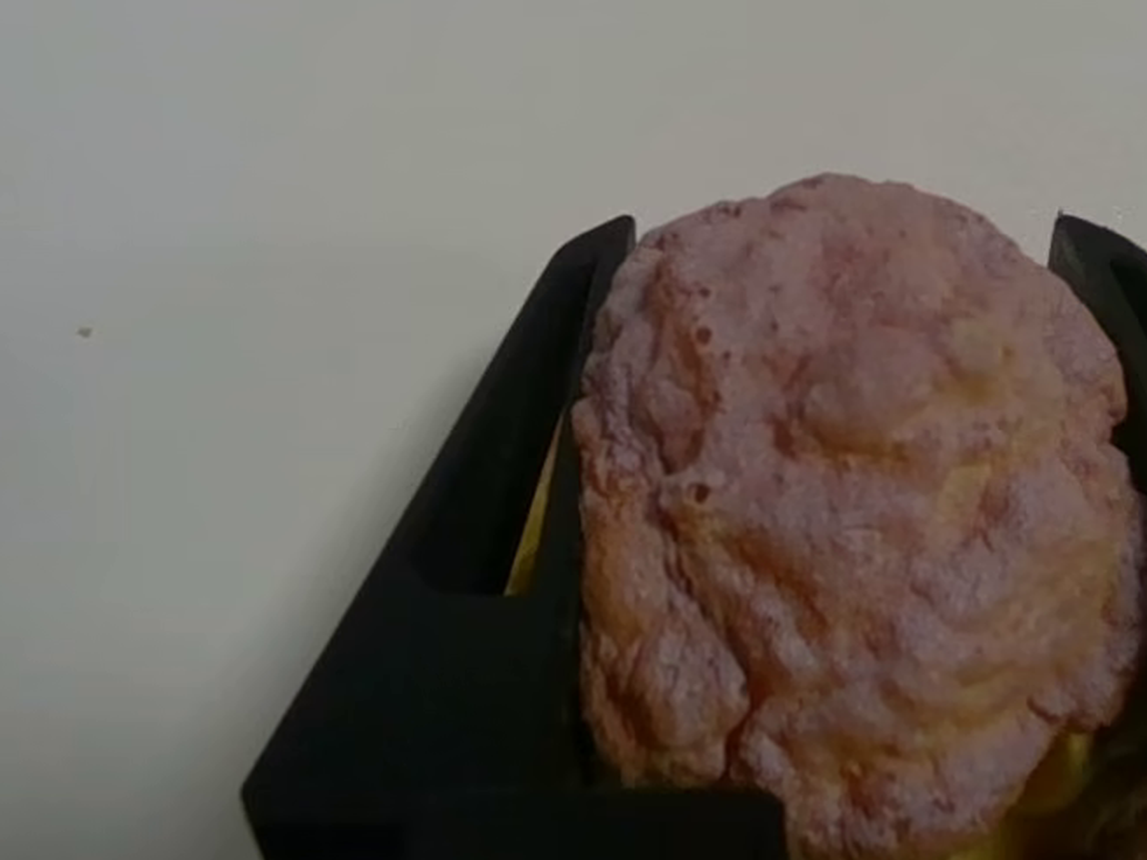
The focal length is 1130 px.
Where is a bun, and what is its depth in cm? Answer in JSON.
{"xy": [850, 504], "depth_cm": 8.7}
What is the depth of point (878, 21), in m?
0.165
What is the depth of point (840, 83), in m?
0.161
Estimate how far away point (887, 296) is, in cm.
9.7
